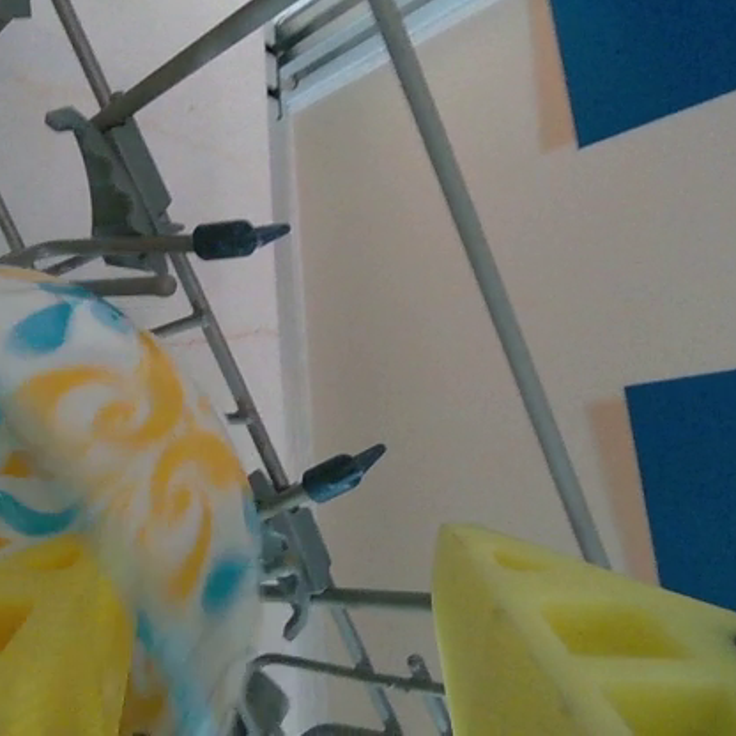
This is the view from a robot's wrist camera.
Input: Is less or more of the tines at (248, 234) found on the photo's right half than on its left half?
Output: less
Input: For the part of the tines at (248, 234) to be deleted by the crop, which half of the frame should be trimmed off, right or left?
Output: left
